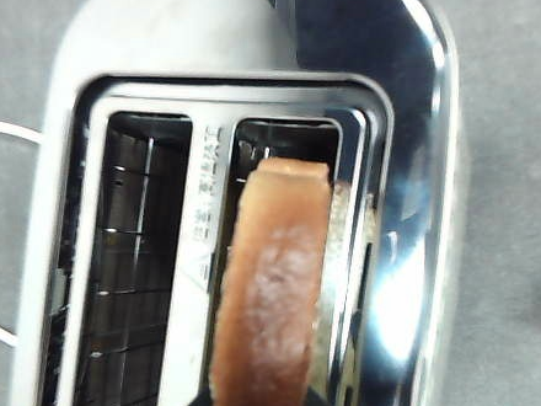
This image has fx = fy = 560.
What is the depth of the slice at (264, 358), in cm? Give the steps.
Physical size ≈ 1.7 cm
Edges: (213, 352), (310, 365)
Size in the image = √((310 − 213)² + (365 − 352)²) = 98 px
Depth = focal length × physical size ÷ size in the image = 560 × 1.7 ÷ 98 = 9.7 cm
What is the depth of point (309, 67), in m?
0.18
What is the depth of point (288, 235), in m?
0.09
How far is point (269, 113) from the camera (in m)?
0.18
